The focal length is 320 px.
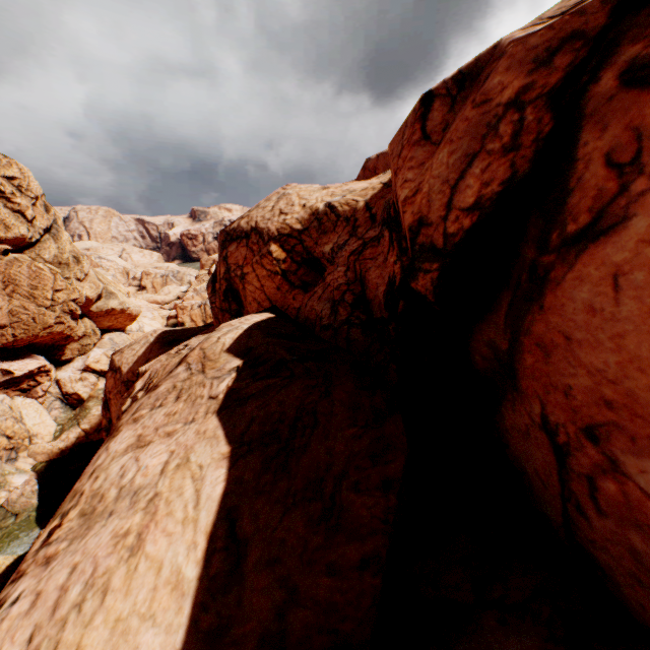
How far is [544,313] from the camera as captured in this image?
6.49 metres

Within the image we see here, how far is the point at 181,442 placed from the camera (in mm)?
8203

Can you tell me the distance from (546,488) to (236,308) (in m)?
15.6

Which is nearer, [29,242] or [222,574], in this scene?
[222,574]

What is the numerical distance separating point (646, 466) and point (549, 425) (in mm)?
1801

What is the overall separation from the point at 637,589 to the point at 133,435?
11084 millimetres

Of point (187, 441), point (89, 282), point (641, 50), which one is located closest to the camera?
point (641, 50)

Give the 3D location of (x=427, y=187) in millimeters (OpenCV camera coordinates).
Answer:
(2579, -3477, 8211)

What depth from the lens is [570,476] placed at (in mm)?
5879

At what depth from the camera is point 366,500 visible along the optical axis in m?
6.33

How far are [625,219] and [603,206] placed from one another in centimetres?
47

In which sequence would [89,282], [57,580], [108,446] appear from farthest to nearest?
[89,282]
[108,446]
[57,580]

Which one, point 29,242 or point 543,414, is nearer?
point 543,414

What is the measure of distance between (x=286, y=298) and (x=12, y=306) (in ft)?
107

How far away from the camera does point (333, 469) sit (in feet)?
22.2

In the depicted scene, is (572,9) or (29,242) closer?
(572,9)

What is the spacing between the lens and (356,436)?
7.23m

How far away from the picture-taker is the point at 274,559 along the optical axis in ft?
19.0

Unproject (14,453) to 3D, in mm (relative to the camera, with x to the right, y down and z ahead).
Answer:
(-30401, 12588, 31844)

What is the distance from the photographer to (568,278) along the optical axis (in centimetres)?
589

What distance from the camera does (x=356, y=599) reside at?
5.55 m

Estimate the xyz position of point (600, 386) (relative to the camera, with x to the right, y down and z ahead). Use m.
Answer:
(4.45, 0.99, 5.25)

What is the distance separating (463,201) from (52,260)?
46.2m
